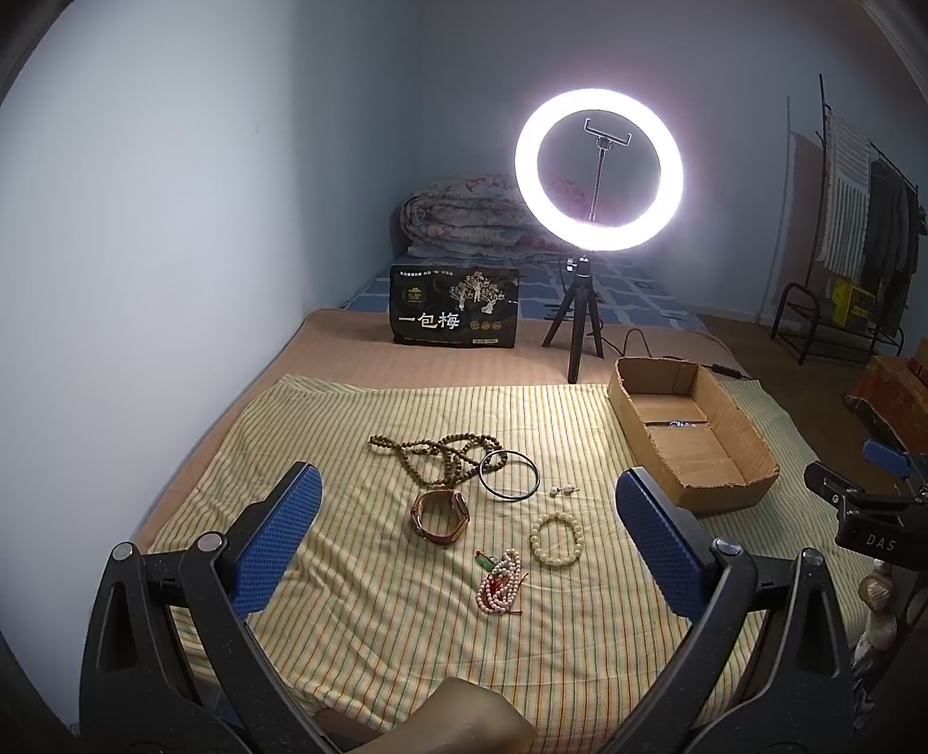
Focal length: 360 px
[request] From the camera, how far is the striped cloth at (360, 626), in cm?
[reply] 23.2
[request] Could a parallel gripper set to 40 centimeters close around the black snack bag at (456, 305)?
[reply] yes
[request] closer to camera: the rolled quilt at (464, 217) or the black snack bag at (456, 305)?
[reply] black snack bag
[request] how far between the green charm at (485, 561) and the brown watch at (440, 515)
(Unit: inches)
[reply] 2.8
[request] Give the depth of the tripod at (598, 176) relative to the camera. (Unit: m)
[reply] 0.454
